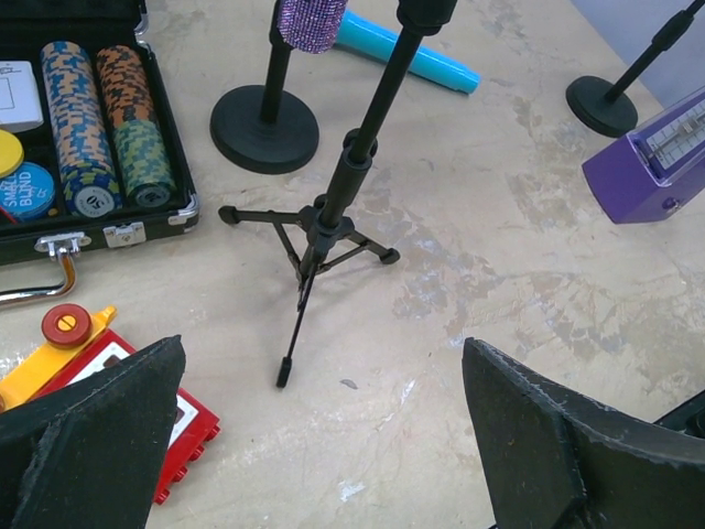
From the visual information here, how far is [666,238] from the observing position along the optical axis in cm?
59.0

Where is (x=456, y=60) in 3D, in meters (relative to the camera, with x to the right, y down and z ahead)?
(0.143, -0.279, 0.648)

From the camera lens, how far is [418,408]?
1.282 feet

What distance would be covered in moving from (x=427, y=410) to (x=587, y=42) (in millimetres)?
703

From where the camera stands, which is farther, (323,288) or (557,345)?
(557,345)

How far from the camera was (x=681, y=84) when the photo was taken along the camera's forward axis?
28.90 inches

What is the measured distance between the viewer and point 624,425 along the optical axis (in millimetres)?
81

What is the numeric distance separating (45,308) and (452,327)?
0.334 m

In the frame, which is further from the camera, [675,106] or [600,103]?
[600,103]

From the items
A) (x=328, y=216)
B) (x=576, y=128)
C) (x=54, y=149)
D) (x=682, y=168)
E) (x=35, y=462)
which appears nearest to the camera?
(x=35, y=462)

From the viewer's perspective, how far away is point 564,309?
1.600 feet

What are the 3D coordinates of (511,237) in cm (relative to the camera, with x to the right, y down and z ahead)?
(17.3, -2.9, 51.6)

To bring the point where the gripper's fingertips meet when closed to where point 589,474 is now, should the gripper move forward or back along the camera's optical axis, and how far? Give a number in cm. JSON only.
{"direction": "back", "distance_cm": 7.4}

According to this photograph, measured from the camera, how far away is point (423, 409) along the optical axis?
39.1 cm

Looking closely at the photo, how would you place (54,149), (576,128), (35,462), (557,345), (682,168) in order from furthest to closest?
(576,128) > (682,168) > (557,345) > (54,149) > (35,462)

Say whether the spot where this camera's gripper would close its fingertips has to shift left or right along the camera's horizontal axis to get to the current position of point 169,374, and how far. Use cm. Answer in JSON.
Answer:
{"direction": "left", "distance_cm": 4.3}

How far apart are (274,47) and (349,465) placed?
0.341 meters

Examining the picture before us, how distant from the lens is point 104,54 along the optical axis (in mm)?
420

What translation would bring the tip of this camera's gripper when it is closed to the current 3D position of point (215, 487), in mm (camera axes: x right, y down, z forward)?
(-85, 128, 173)

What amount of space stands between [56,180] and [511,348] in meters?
0.424

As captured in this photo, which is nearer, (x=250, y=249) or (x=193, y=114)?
(x=250, y=249)

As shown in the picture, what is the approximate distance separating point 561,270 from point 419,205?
0.171 m

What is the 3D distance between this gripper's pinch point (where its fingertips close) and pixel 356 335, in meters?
0.262

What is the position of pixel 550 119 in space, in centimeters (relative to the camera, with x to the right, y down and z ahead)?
(26.8, -19.6, 64.2)

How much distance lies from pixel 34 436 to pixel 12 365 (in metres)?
0.311

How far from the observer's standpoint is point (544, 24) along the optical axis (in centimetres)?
76.6

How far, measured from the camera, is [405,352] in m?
0.413
